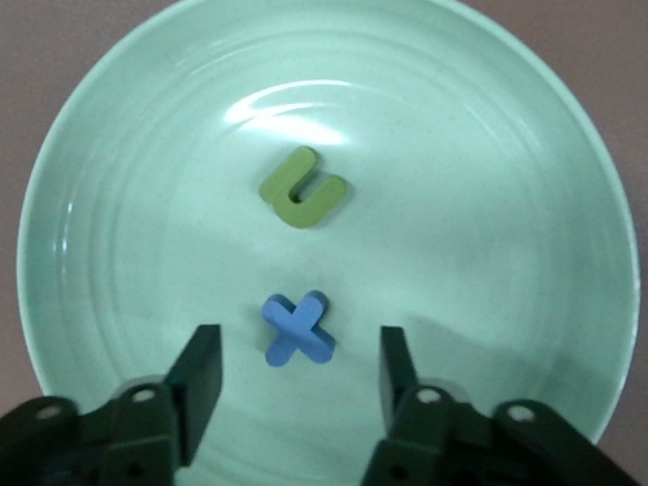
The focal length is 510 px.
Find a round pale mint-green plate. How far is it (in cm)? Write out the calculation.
Pixel: (479, 235)
Edge pixels: (21, 228), (631, 228)
Size in pixels = 631 - 21 = 610 px
Actual size ~ 19.3 cm
Distance = focal length * actual size / size in pixels = 510 * 19.3 / 610 = 16.1 cm
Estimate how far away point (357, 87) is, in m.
0.172
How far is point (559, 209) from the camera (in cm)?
16.2
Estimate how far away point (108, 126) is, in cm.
17.1
